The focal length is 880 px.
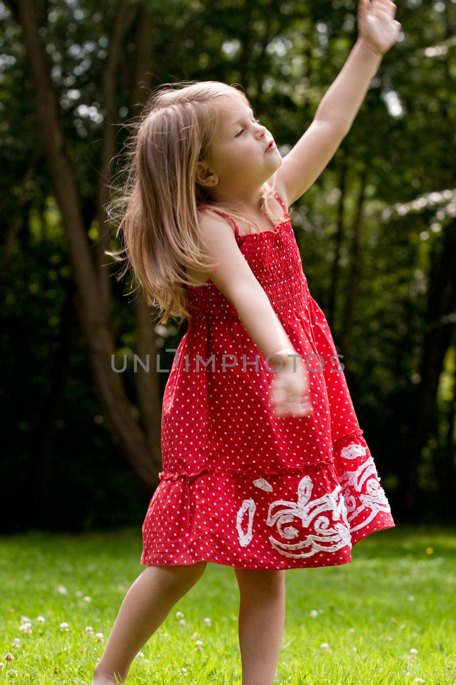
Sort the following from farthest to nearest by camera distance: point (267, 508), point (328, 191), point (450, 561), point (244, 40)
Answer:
point (328, 191)
point (244, 40)
point (450, 561)
point (267, 508)

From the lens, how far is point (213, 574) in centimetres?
695

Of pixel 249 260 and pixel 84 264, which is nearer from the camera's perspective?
pixel 249 260

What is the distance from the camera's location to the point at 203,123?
2.38 metres

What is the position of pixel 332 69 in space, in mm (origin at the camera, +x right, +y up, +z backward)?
(1430, 3739, -12123)

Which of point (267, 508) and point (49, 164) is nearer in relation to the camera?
point (267, 508)

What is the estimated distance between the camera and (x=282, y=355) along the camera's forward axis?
6.63ft

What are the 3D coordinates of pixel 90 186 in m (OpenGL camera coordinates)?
(-1.80, 2.03, -11.51)

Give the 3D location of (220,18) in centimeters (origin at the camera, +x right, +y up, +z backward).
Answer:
(-10, 403, -1099)

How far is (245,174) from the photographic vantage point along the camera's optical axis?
7.89 ft

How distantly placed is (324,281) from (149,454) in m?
6.41

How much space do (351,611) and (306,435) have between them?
272cm

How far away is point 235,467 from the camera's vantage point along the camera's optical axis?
229cm

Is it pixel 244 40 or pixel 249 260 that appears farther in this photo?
pixel 244 40

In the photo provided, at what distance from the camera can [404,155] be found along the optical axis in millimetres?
11795

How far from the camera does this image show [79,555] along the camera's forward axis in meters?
7.97

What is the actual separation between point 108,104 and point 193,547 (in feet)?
25.1

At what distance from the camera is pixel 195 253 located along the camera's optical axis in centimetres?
224

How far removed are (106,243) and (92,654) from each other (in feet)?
24.2

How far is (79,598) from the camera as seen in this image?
4.60 m

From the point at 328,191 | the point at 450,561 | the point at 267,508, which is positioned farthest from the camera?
the point at 328,191

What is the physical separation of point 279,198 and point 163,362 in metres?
9.64

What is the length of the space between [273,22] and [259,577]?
1061 cm
